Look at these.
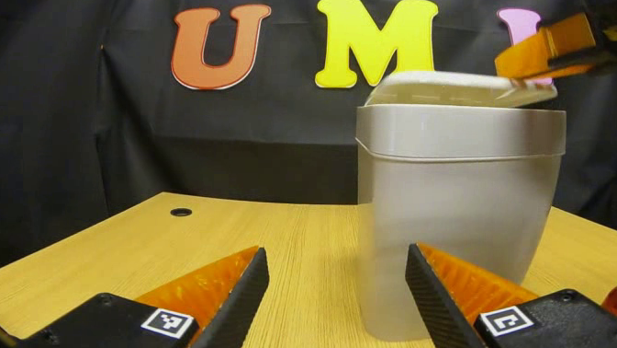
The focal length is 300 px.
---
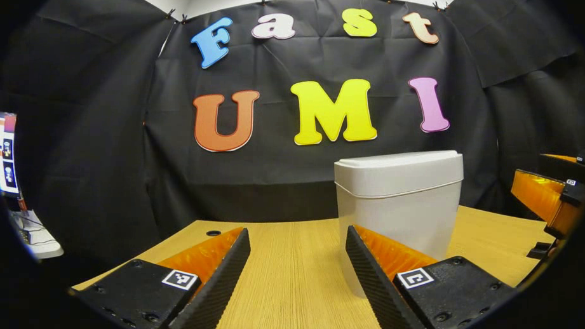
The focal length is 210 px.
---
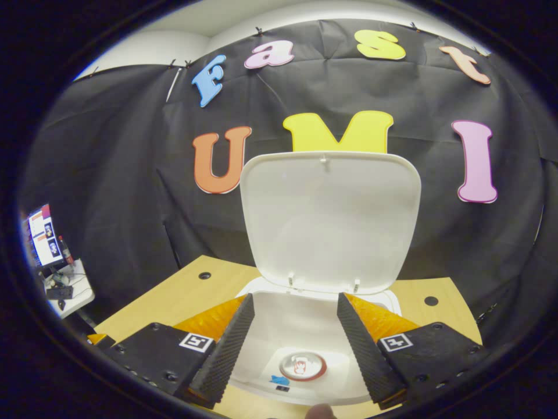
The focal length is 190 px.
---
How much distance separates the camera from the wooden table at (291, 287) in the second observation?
0.35 metres
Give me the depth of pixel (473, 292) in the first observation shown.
0.10 metres
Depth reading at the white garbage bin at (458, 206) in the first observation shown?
0.21 metres
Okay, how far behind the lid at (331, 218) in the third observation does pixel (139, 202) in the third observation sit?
0.63 metres
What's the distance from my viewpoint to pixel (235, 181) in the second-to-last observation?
0.79 metres
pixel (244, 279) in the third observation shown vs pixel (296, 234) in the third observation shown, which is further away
pixel (244, 279) in the third observation shown
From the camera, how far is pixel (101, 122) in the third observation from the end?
0.75 metres
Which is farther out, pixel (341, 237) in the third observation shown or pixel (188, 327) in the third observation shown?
pixel (341, 237) in the third observation shown
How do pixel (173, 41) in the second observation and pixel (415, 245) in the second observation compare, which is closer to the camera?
pixel (415, 245) in the second observation
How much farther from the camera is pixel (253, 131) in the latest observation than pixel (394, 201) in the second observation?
0.41 metres
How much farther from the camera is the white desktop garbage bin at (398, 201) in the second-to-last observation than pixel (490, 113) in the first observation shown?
0.05 metres
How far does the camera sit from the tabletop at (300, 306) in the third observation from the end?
0.35 metres
